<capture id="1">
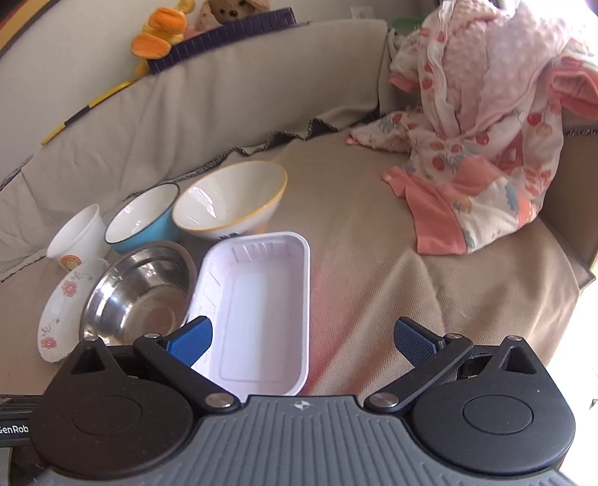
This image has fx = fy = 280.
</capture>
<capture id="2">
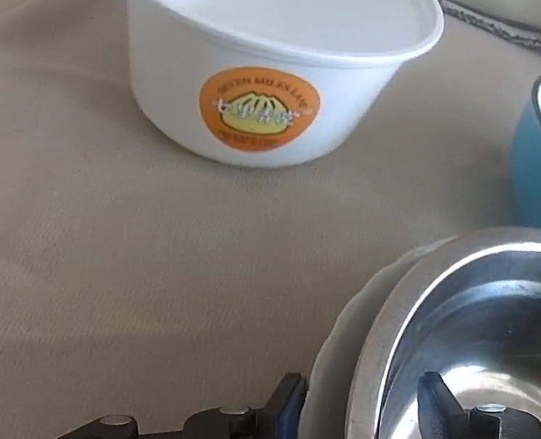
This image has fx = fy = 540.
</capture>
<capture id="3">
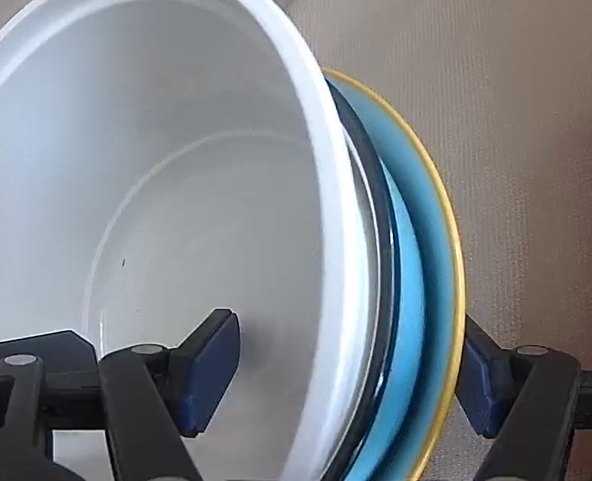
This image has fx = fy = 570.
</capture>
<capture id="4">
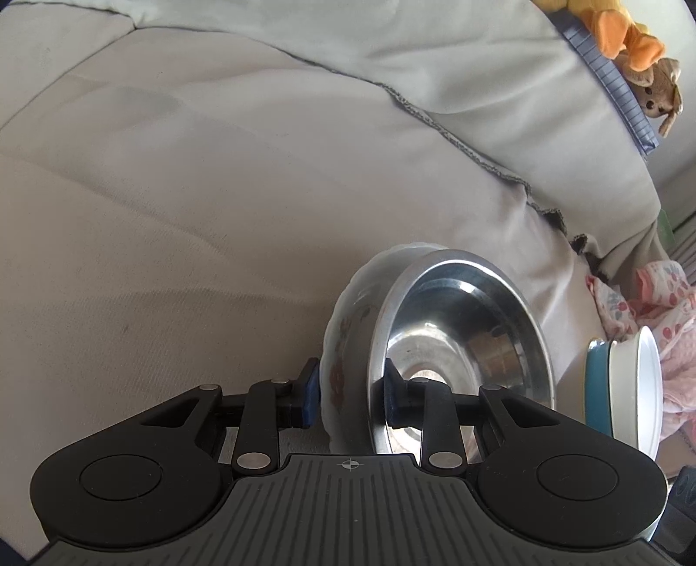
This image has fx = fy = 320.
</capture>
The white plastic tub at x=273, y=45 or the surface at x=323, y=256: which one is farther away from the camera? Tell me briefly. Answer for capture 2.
It's the surface at x=323, y=256.

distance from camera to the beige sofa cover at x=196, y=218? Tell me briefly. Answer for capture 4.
17.6 cm or so.

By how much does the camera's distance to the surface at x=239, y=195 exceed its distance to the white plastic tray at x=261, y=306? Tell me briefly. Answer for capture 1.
Roughly 11.4 cm farther from the camera.

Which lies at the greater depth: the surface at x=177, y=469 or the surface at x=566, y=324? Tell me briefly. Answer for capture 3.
My answer is the surface at x=566, y=324.

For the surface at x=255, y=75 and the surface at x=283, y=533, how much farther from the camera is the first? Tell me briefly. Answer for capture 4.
Around 21.4 cm, I think.

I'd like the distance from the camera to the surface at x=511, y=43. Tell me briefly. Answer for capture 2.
About 41.5 cm from the camera.

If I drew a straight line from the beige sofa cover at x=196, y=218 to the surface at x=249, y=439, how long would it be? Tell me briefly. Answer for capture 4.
Approximately 14.9 cm.

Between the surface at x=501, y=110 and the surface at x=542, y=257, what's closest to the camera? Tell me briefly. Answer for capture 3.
It looks like the surface at x=542, y=257 is nearer.

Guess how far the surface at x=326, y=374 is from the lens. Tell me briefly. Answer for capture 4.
Depth: 13.0 cm.

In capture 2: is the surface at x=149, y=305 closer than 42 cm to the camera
yes

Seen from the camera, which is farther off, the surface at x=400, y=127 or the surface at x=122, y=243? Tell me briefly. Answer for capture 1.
It's the surface at x=400, y=127.

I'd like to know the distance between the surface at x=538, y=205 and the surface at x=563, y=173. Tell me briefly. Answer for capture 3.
Straight line: 1.4 cm.

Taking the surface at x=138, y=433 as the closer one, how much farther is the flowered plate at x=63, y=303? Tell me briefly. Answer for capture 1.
About 29.9 cm further away.

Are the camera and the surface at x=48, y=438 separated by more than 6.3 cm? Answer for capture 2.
yes

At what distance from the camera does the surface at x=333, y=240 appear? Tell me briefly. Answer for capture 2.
Somewhere near 22.7 cm.

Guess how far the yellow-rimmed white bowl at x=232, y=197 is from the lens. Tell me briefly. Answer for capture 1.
Roughly 39.7 cm from the viewpoint.

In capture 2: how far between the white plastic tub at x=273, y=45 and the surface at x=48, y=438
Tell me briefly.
My estimate is 14.2 cm.

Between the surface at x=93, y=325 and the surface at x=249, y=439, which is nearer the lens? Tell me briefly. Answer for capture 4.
That's the surface at x=249, y=439.

